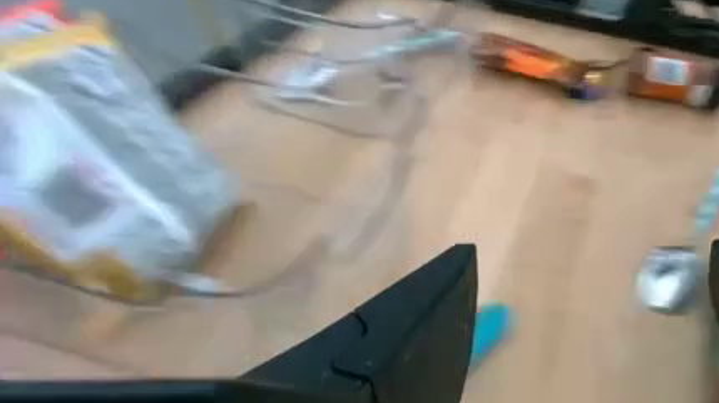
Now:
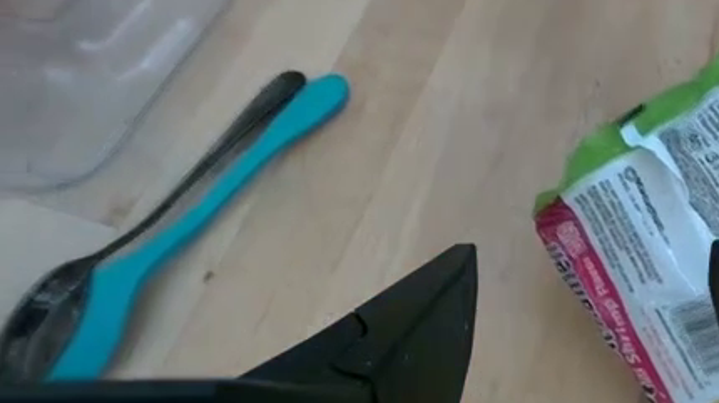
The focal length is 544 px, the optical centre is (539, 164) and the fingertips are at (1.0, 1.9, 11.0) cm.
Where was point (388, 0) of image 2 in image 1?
[523, 244]
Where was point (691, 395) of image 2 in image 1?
out of view
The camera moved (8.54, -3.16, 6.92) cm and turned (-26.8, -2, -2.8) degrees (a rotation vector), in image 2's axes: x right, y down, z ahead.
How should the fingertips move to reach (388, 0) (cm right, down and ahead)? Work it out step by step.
In image 1: (523, 244)
Lens distortion: small
With the camera's turn undone = (523, 244) rotated by (26.8, 2, 2.8) degrees = (545, -18)
Shift in x = 545 − 388 = 157 px
Pixels from centre = 545 − 539 = 6 px
Depth = (focal length × move right − pixels from centre × move ahead) / shift = (544 × 8.54 − 6 × 6.92) / 157 = (4645.76 − 41.52) / 157 = 4604.24 / 157 = 29.3 cm
Right of the camera = (x − centre x) × depth / focal length = (388 − 539) × 29.3 / 544 = -8.1 cm
Down from the camera = (y − centre y) × depth / focal length = (0 − 164) × 29.3 / 544 = -8.8 cm
Offset = (right, down, depth) − fingertips = (-8.1, -8.8, 29.3) − (1.0, 1.9, 11.0) = (-9.1, -10.7, 18.3) cm
If I closed now, would that point be between the fingertips? no
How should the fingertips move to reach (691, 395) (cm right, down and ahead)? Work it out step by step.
In image 1: out of view, so can't triangulate
Depth ≈ 18.8 cm
Right of the camera = (x − centre x) × depth / focal length = (691 − 539) × 18.8 / 544 = 5.3 cm
Down from the camera = (y − centre y) × depth / focal length = (395 − 164) × 18.8 / 544 = 8.0 cm
Offset = (right, down, depth) − fingertips = (5.3, 8.0, 18.8) − (1.0, 1.9, 11.0) = (4.3, 6.1, 7.8) cm
If I closed now, would that point be between the fingertips? no
